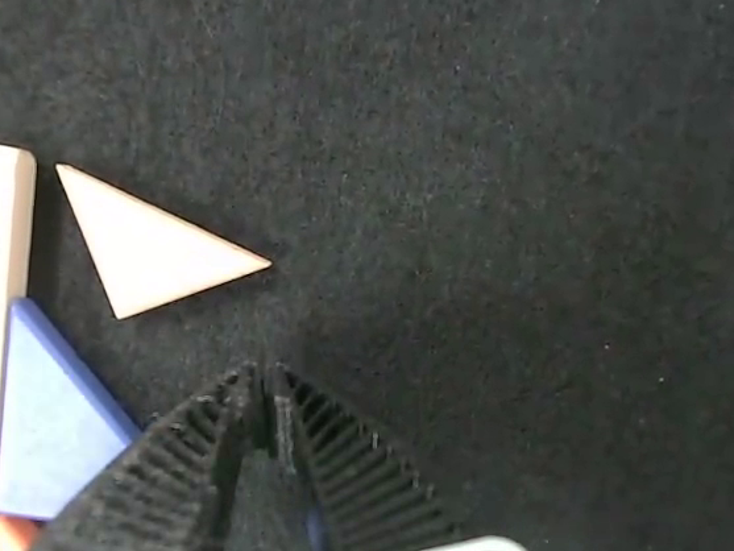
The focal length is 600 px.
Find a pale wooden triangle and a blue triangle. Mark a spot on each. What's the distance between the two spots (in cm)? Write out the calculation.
Pale wooden triangle: at (153, 253), depth ≈ 13.0 cm
Blue triangle: at (52, 418), depth ≈ 13.2 cm
Difference in the image plane ≈ 4.2 cm
Depth difference = 13.2 - 13.0 = 0.2 cm
Distance = √(difference in the image plane² + depth difference²) = √(4.2² + 0.2²) = 4.2 cm
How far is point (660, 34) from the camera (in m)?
0.131
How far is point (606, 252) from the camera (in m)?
0.135
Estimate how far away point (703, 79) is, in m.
0.132
